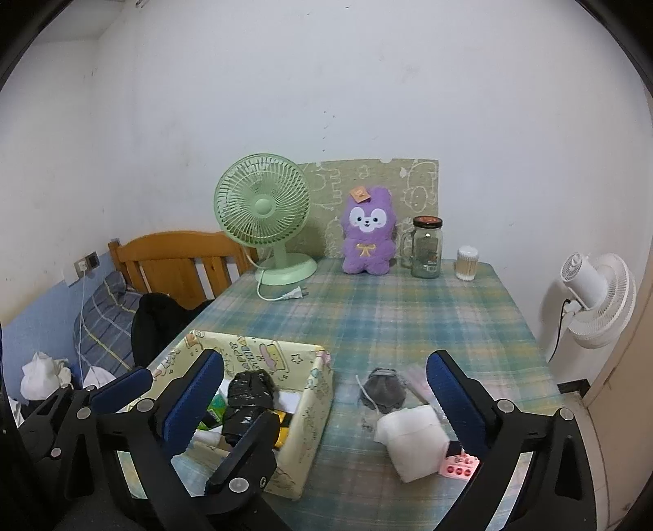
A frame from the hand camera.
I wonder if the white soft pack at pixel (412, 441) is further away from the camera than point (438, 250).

Nope.

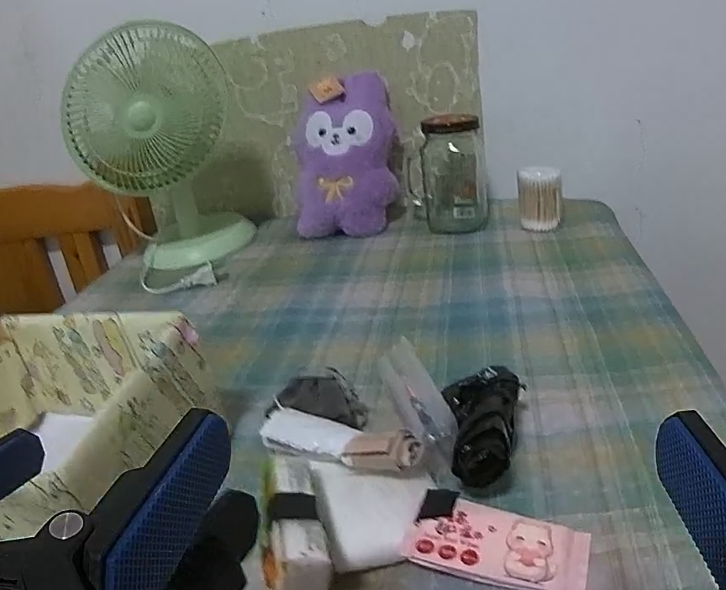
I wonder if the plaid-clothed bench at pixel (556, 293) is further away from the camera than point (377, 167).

Nope.

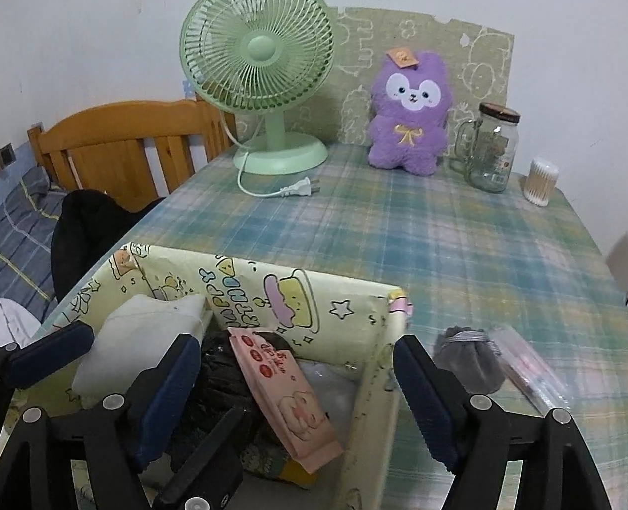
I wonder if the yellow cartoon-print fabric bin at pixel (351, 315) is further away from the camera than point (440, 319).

Nope.

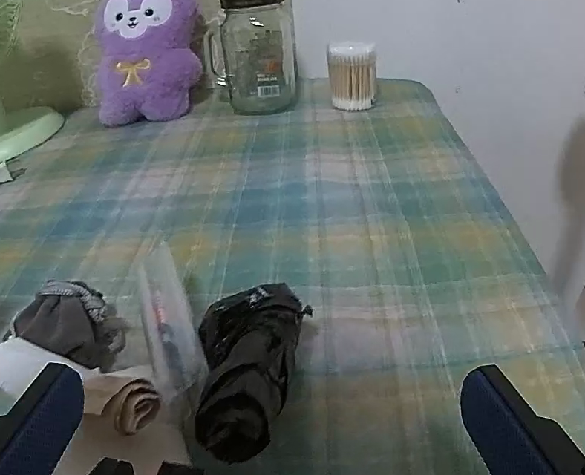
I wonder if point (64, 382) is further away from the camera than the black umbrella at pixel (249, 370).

Nope.

